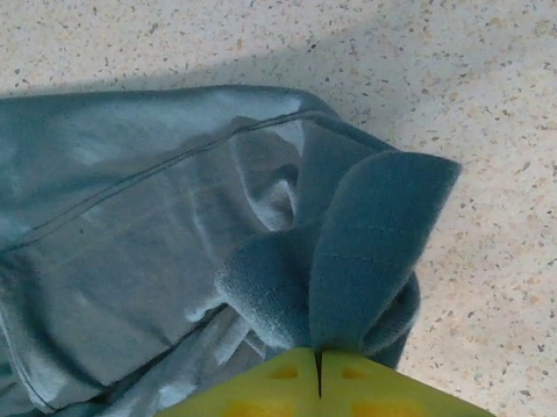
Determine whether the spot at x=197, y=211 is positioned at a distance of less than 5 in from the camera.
no
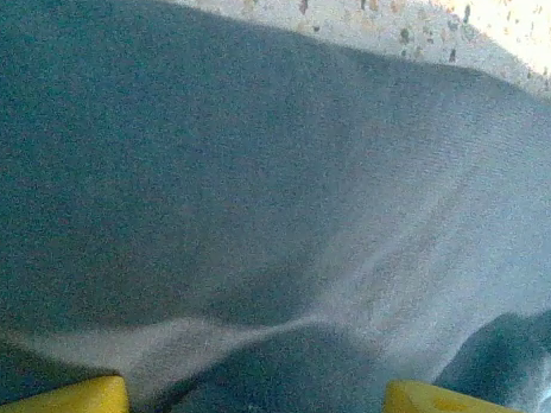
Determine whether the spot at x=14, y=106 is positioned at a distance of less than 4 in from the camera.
yes
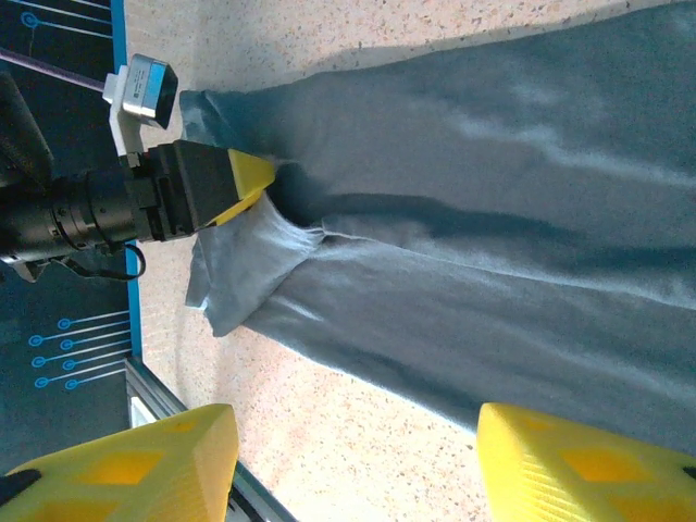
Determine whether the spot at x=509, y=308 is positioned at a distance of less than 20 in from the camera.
yes
